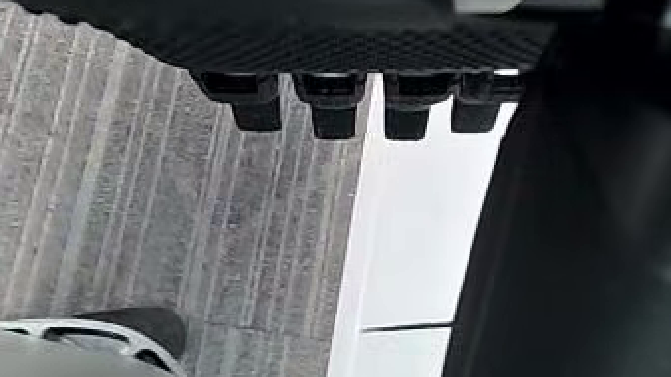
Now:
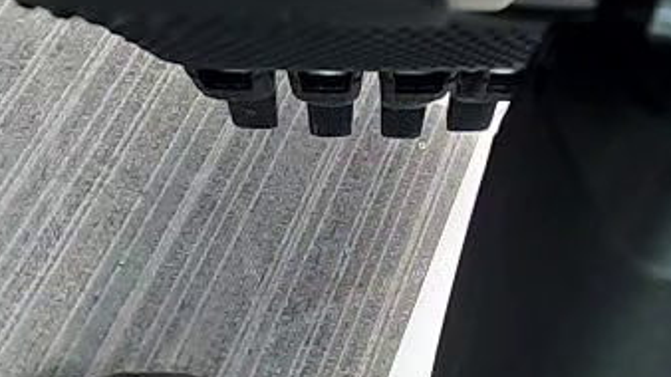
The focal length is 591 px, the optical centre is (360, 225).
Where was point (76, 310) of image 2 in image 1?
[18, 265]
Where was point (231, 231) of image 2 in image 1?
[154, 152]
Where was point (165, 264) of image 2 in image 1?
[96, 201]
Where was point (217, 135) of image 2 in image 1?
[113, 58]
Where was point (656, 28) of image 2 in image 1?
on the gripper
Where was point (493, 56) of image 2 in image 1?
on the gripper
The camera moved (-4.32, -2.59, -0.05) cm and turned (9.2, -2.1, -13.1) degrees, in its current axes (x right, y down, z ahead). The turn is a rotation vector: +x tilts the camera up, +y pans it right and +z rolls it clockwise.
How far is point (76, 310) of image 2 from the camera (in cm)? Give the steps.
Same point in image 1: (18, 265)
Lens distortion: small
With the camera's turn undone = (18, 265) rotated by (-9.2, 2.1, 13.1) degrees = (31, 283)
Shift in x = 31 - 76 = -45 px
Pixels from centre = 31 - 360 = -329 px
Depth = (focal length * move right - pixels from centre * move ahead) / shift = (591 * (-4.32) - (-329) * (-0.05)) / (-45) = (-2553.12 - 16.45) / (-45) = -2569.57 / (-45) = 57.1 cm
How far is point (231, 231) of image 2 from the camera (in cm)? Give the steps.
Same point in image 1: (154, 152)
Lens distortion: small
With the camera's turn undone = (154, 152) rotated by (-9.2, 2.1, 13.1) degrees = (191, 206)
Shift in x = 191 - 231 = -40 px
Pixels from centre = 191 - 360 = -169 px
Depth = (focal length * move right - pixels from centre * move ahead) / shift = (591 * (-4.32) - (-169) * (-0.05)) / (-40) = (-2553.12 - 8.45) / (-40) = -2561.57 / (-40) = 64.0 cm
